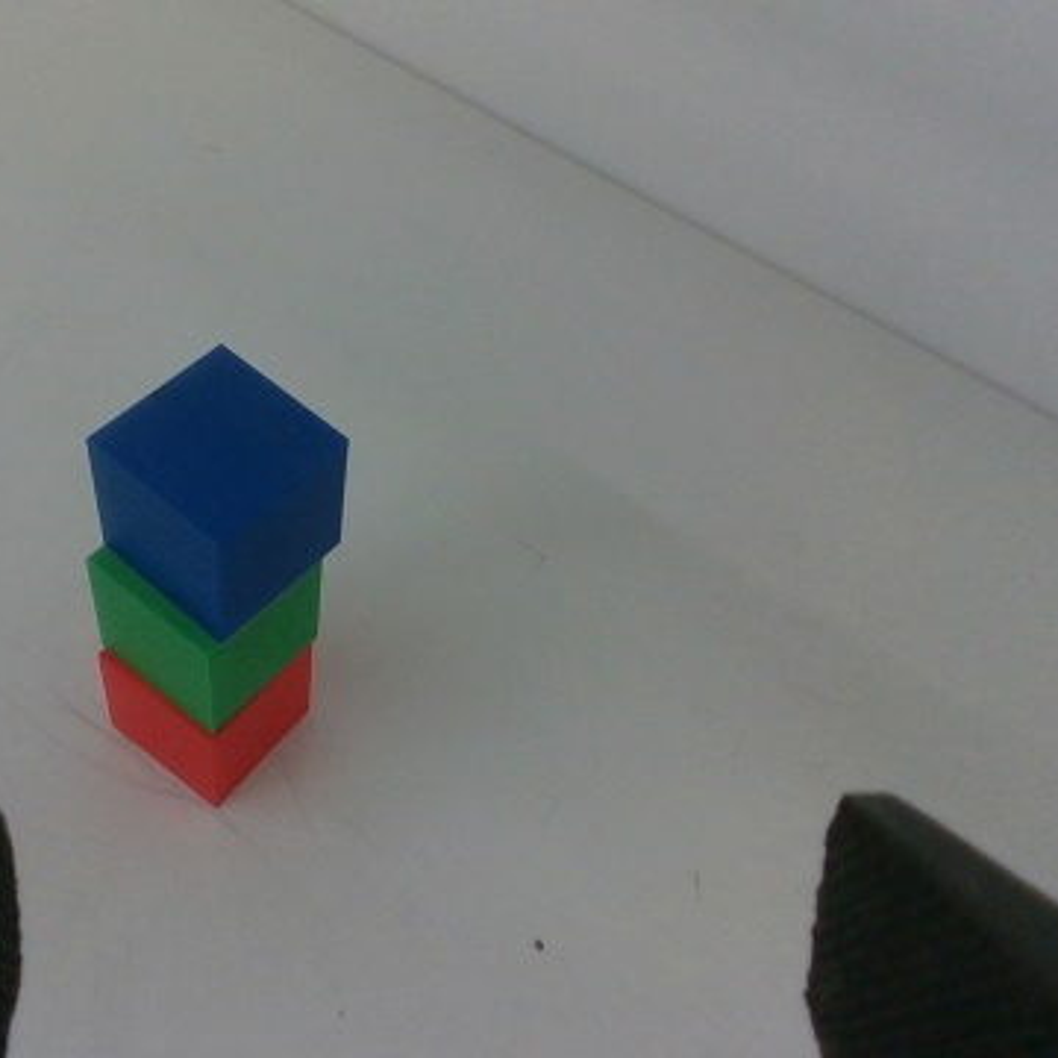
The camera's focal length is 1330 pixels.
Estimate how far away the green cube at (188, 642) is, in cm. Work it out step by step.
Physical size: about 6.2 cm
Edges: (101, 635), (300, 652)
Size in pixels = sqrt((300 - 101)^2 + (652 - 635)^2) = 200 px
Depth = focal length * physical size / size in pixels = 1330 * 6.2 / 200 = 41.2 cm
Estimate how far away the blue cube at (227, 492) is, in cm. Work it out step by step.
Physical size: about 6.8 cm
Edges: (131, 409), (310, 565)
Size in pixels = sqrt((310 - 131)^2 + (565 - 409)^2) = 237 px
Depth = focal length * physical size / size in pixels = 1330 * 6.8 / 237 = 38.2 cm
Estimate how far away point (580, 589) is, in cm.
52.2
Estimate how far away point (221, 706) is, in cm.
40.5
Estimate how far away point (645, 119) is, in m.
0.657
